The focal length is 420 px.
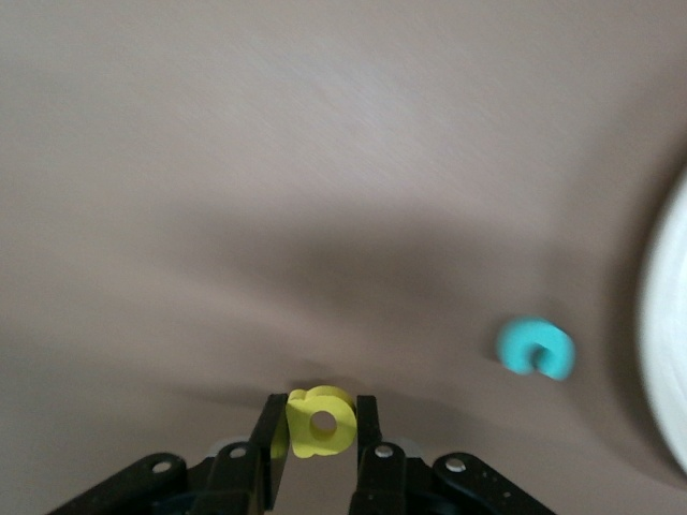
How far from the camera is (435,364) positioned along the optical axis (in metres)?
0.170

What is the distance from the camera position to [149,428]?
18.1 cm

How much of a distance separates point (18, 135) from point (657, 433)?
11.20 inches

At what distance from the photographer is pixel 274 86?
15.4 cm

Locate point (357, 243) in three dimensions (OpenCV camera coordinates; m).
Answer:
(0.004, -0.007, 0.163)

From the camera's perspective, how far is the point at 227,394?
0.176 m

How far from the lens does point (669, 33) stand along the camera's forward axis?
0.146 meters

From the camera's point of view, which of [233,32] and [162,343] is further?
[162,343]

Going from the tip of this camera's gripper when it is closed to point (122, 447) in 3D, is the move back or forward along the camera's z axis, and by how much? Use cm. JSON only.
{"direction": "forward", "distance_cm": 1.9}

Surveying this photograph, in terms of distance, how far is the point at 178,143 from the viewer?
15.9 cm

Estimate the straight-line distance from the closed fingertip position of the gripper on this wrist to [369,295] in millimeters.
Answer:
53

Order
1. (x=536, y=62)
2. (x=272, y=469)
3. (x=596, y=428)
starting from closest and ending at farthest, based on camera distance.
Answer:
(x=272, y=469) → (x=536, y=62) → (x=596, y=428)

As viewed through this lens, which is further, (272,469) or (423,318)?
(423,318)

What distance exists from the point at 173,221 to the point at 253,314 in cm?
4.9

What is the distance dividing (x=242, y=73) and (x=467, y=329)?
0.131 m

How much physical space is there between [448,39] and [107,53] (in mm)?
126

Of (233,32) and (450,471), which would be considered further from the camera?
(233,32)

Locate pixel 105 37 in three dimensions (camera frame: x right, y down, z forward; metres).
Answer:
(-0.090, -0.084, 0.153)

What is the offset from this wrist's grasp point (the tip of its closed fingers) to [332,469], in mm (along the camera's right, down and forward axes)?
(4, 28, 16)

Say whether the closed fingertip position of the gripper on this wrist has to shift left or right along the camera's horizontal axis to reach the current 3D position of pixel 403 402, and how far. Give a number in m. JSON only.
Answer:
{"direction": "right", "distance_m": 0.034}

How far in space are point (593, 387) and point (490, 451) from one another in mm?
50

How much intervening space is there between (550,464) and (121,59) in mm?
237

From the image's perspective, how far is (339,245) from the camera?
16.3 cm

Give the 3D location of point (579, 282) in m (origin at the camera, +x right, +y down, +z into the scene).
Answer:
(0.091, 0.008, 0.162)

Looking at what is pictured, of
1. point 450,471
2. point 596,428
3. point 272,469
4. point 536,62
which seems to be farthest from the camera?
point 596,428

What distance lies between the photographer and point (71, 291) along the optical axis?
17.1 cm

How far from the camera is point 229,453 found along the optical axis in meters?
0.117
